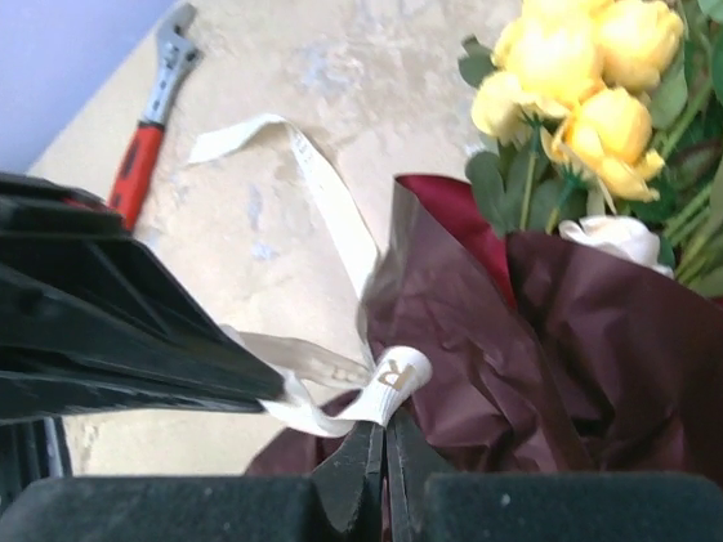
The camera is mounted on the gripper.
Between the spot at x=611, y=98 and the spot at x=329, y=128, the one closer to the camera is the spot at x=611, y=98.
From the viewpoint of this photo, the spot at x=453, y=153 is 0.352 meters away.
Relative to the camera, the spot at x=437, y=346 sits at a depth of 0.233 meters.
